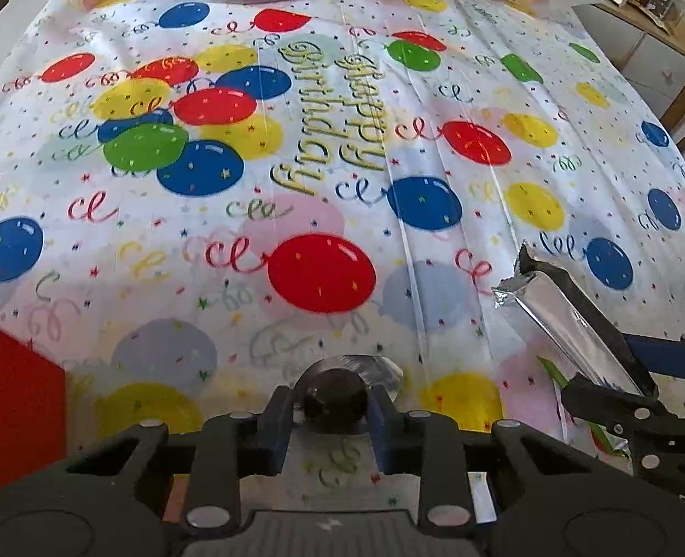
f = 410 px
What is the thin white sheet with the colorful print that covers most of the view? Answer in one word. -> tablecloth
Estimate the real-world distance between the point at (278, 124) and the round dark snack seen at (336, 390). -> approximately 16.5 cm
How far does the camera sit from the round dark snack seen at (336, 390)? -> approximately 14.8 cm
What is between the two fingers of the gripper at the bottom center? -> a small round dark brown object
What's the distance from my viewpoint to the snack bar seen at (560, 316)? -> approximately 18.3 cm
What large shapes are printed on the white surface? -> colorful balloons
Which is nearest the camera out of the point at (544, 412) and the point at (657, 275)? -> the point at (544, 412)
